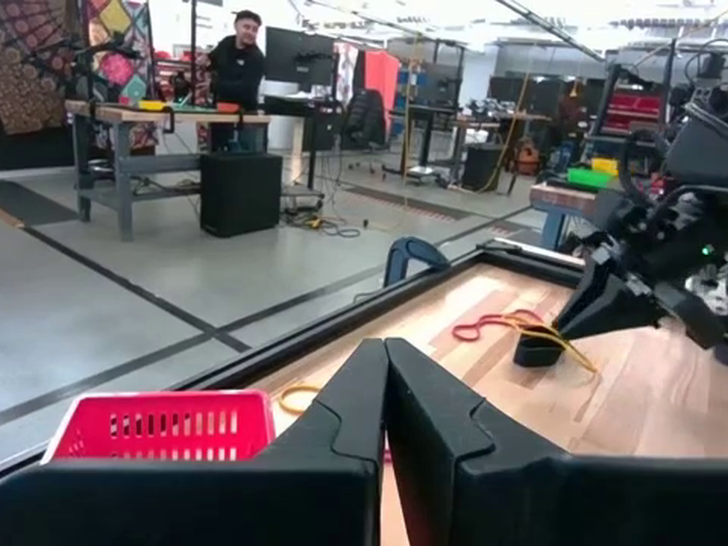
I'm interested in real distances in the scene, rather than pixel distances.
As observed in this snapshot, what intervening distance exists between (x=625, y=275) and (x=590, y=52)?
5202 mm

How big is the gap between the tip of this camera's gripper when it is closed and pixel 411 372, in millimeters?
23

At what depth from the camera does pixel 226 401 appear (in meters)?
0.293

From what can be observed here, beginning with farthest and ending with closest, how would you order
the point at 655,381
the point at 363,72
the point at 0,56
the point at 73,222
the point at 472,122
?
the point at 472,122
the point at 363,72
the point at 0,56
the point at 73,222
the point at 655,381

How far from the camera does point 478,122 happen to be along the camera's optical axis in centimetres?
518.6

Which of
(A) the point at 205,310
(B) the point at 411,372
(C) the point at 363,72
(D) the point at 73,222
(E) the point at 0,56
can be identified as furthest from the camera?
(C) the point at 363,72

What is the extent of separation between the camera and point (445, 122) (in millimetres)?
5359

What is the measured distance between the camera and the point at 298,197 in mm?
4610

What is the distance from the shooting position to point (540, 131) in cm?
512.8

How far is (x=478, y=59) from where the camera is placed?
5137 millimetres

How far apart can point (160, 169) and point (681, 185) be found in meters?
3.581

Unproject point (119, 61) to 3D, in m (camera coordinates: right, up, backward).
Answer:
(-1.599, 1.381, -3.131)

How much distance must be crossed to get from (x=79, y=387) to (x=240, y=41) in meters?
2.539

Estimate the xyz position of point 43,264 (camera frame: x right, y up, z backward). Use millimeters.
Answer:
(-1866, 49, -2762)

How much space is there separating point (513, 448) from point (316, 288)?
2879 mm

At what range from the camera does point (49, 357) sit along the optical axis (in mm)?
1919

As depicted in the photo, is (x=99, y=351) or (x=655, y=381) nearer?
(x=655, y=381)

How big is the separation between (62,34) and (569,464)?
520.8 centimetres

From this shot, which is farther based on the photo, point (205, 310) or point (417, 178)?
point (417, 178)

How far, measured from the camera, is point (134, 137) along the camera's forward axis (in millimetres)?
3749

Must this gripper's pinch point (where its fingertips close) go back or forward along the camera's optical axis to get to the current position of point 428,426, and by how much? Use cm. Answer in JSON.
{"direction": "back", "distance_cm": 3.9}

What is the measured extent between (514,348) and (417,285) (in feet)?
0.508

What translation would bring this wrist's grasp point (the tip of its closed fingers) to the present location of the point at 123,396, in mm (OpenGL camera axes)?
(-144, -51, -167)

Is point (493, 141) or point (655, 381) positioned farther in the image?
point (493, 141)

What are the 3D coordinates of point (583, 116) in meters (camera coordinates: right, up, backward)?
(2.171, 1.558, -4.967)

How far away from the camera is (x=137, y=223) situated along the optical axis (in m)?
3.663

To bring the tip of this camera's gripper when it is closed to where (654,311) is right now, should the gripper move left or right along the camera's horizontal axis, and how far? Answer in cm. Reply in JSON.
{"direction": "right", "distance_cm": 24.8}
